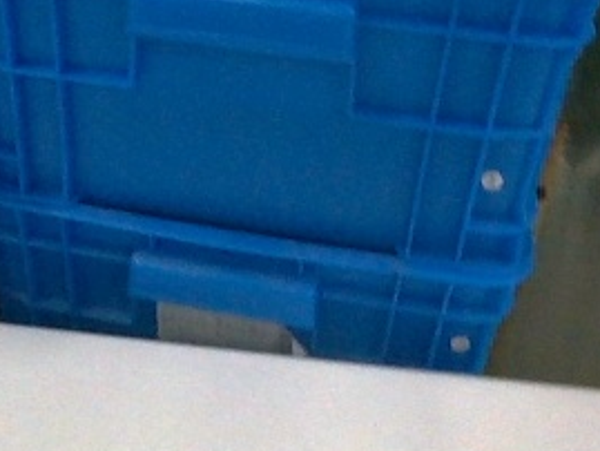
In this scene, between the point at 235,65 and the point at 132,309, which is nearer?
the point at 235,65

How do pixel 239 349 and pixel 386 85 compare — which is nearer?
pixel 386 85

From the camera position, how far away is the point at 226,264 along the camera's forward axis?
0.493 metres

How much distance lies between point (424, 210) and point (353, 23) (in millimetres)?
115

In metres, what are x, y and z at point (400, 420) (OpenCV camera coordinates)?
(0.049, 0.098, 0.455)

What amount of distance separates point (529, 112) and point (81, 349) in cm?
25.7

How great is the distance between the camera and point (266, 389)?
0.463 m

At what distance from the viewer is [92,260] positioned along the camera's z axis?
0.507 meters

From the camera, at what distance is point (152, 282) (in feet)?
1.616

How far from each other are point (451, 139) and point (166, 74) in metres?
0.143

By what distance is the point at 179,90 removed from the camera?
44.2 cm

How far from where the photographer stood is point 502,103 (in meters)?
0.431

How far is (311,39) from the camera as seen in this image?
405mm

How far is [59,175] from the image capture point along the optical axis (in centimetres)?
48.1

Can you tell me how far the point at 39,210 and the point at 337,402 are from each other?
191mm

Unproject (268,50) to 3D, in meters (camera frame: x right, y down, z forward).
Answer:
(-0.015, -0.080, 0.410)

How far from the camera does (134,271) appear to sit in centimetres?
48.9

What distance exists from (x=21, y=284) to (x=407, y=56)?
0.266m

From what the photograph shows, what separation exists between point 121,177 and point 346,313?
0.146 m

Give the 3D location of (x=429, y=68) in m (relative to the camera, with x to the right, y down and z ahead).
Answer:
(0.059, -0.073, 0.423)
